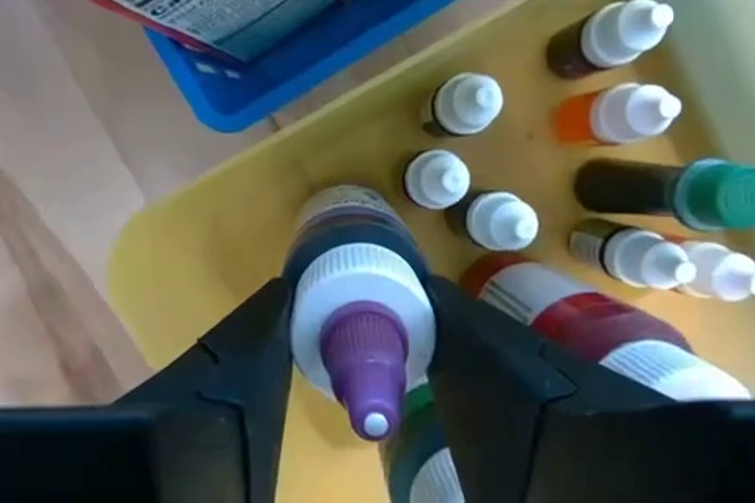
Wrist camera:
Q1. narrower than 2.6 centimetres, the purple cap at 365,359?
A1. Yes.

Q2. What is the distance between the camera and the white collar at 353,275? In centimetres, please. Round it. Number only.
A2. 9

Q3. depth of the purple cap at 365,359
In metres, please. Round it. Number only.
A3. 0.08

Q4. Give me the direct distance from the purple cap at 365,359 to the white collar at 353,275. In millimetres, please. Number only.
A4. 16

